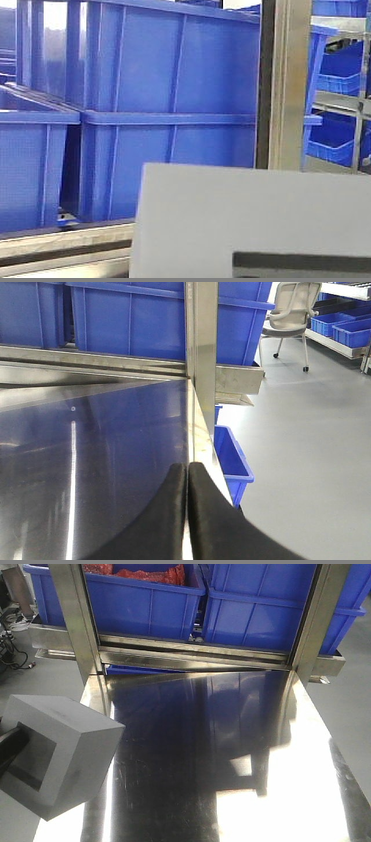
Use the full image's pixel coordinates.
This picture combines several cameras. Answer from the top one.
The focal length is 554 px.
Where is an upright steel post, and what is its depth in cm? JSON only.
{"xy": [285, 46], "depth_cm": 79.0}
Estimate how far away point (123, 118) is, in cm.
76.6
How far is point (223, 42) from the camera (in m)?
0.847
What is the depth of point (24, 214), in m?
0.738
